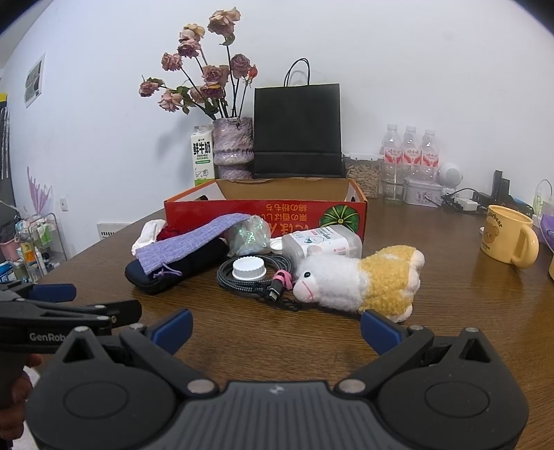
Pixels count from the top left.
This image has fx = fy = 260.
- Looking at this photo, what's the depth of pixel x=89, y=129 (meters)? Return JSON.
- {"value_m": 0.966}
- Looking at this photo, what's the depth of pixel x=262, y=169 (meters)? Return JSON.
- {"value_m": 0.739}
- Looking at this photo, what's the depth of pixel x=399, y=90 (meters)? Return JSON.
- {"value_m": 0.629}
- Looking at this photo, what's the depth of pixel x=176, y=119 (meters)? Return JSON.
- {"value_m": 0.857}
